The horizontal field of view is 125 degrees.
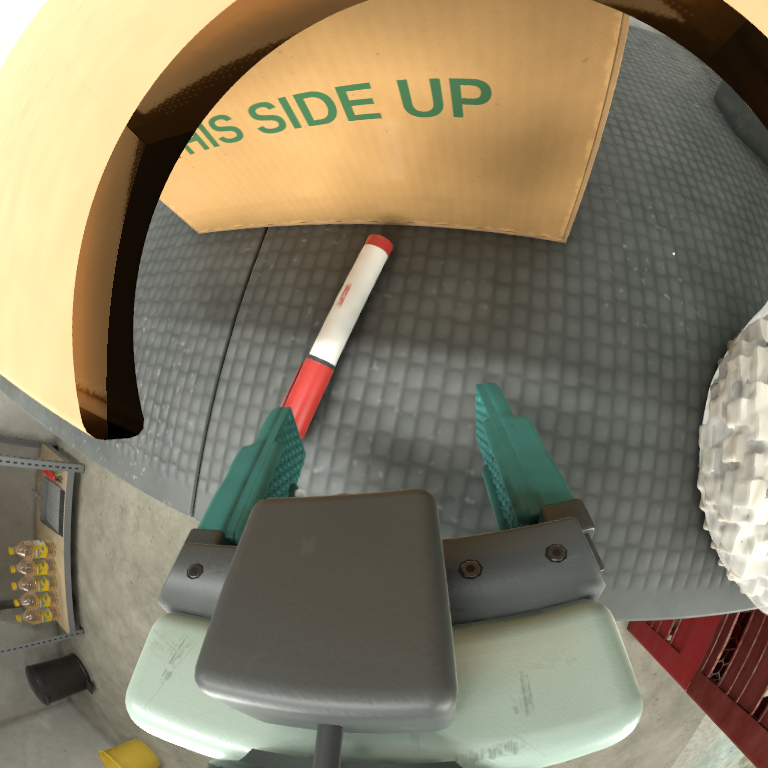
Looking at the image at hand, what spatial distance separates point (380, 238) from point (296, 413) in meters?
0.118

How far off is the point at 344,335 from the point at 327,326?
11 millimetres

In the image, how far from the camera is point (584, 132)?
0.367 feet

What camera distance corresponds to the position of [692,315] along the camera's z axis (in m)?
0.167

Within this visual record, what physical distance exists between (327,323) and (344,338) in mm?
13

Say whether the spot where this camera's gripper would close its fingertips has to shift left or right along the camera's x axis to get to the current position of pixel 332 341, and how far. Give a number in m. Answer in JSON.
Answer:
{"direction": "left", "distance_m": 0.030}

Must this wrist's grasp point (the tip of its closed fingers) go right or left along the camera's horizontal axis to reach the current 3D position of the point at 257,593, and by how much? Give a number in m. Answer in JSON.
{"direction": "left", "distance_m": 0.017}

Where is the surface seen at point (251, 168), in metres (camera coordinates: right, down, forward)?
(-0.084, -0.136, 0.184)

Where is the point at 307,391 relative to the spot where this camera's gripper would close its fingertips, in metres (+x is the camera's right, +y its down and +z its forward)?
(-0.044, -0.013, 0.038)

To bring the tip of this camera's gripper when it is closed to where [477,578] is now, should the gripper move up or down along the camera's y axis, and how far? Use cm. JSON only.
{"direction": "down", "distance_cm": 2.0}

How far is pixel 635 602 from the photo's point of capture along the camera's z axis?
141mm

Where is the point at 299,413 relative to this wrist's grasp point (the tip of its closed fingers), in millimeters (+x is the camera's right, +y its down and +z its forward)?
(-48, 0, 37)

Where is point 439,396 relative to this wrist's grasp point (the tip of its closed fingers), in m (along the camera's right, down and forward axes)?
(0.030, -0.010, 0.038)

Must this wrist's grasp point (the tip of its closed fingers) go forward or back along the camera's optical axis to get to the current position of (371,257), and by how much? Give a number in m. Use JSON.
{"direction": "forward", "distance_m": 0.049}

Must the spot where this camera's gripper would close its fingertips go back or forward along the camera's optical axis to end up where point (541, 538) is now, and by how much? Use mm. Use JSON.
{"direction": "back", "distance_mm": 94}

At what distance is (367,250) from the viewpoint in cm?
20.7

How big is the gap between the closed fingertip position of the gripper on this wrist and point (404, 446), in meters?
0.042

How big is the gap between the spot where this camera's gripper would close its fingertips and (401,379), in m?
0.050

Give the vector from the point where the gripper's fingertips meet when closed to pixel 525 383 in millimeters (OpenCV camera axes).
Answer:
(78, -17, 29)

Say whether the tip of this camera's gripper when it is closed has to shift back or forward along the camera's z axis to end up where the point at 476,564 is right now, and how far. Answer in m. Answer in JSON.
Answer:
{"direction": "back", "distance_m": 0.096}
